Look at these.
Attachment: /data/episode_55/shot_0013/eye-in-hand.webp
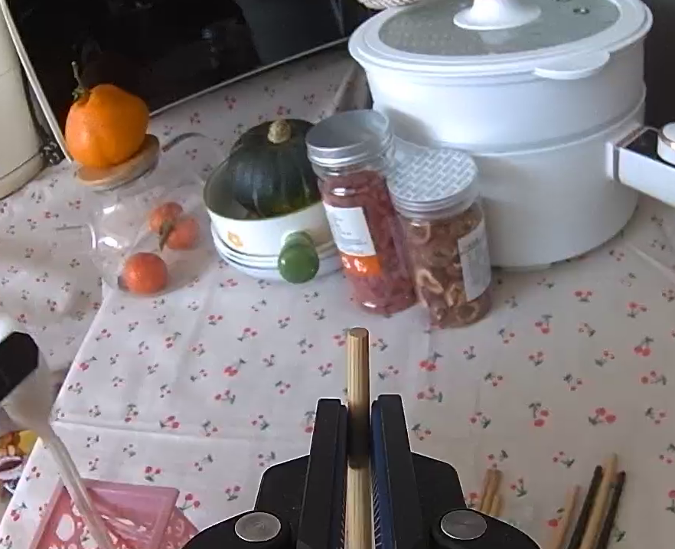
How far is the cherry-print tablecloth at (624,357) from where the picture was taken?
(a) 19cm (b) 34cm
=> (b)
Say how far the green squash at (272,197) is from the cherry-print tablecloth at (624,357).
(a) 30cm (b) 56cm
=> (a)
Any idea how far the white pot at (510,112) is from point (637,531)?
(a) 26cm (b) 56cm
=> (a)
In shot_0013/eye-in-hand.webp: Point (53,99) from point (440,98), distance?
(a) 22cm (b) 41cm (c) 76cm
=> (b)
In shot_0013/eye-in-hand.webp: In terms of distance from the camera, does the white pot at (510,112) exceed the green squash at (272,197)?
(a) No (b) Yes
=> (a)
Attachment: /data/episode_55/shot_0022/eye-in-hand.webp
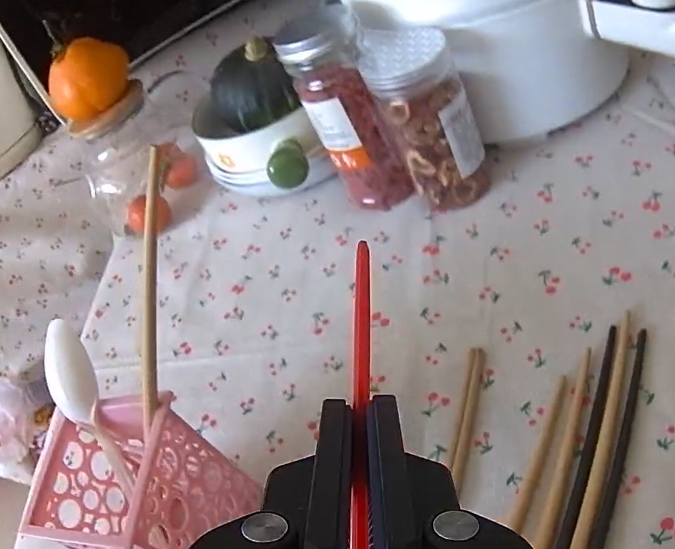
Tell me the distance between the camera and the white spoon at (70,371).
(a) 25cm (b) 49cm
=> (a)
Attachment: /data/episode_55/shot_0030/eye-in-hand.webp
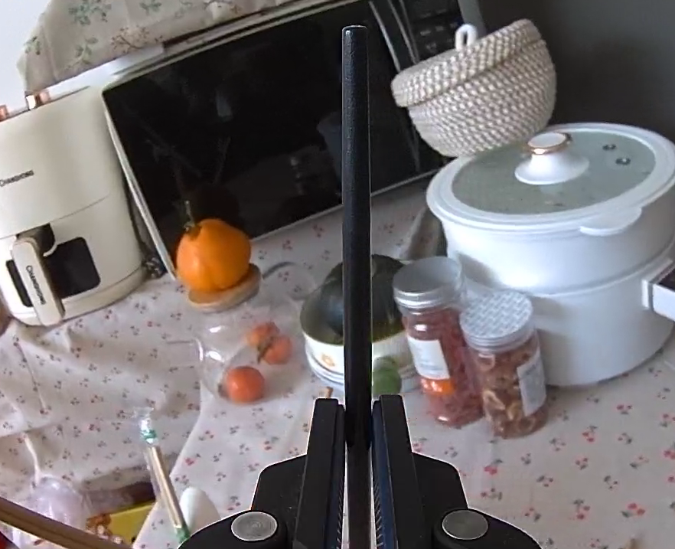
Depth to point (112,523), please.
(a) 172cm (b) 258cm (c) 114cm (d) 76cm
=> (d)
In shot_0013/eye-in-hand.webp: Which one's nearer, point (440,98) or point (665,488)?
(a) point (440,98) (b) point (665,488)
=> (b)
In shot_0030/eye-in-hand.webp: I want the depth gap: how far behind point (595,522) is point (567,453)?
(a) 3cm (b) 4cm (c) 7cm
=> (c)
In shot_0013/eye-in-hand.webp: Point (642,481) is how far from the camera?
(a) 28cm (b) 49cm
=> (a)
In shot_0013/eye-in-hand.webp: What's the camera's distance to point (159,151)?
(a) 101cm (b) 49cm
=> (b)
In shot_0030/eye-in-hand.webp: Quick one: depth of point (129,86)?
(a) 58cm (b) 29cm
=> (a)
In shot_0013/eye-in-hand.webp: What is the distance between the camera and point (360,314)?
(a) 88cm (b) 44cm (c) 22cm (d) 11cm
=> (b)
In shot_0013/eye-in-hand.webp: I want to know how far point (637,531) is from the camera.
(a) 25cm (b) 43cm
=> (a)
